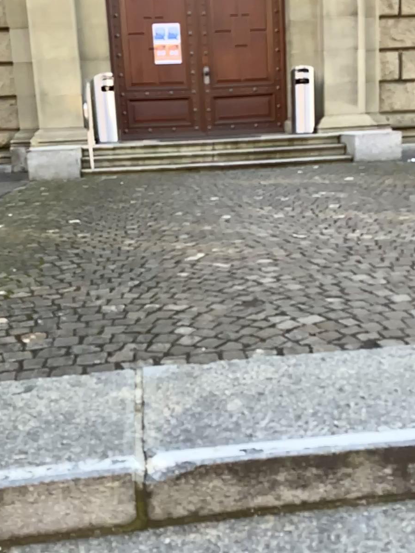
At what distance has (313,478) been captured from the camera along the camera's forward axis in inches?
69.1

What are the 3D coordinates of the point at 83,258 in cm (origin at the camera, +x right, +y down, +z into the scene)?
(-71, -10, 423)

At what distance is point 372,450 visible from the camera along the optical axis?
176 cm

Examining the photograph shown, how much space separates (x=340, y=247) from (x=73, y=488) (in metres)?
2.68

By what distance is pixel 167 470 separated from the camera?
1.74 m

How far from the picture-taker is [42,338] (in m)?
2.77

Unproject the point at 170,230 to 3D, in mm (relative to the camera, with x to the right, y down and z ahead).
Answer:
(-246, -306, 4879)

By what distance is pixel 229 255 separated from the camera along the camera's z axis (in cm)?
409

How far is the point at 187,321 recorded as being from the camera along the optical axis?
289cm

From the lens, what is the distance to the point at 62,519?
66.8 inches

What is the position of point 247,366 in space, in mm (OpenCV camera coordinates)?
(128, 290, 2344)

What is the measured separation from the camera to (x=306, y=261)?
3.82 m

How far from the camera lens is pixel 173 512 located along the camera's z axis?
5.66 ft
